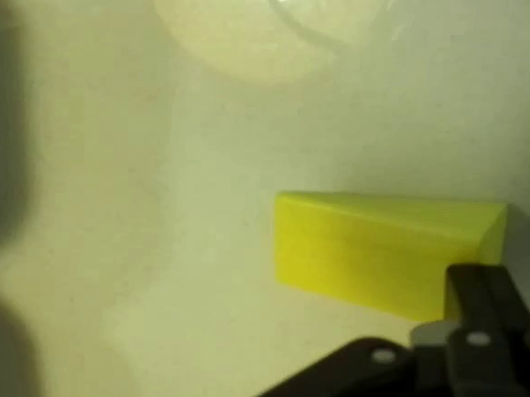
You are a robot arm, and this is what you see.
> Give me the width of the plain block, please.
From the image, the width of the plain block is estimated at 32 millimetres.
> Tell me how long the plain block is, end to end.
Taking its longest dimension, the plain block measures about 60 millimetres.
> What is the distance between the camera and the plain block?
Looking through the camera, the plain block is about 182 millimetres away.
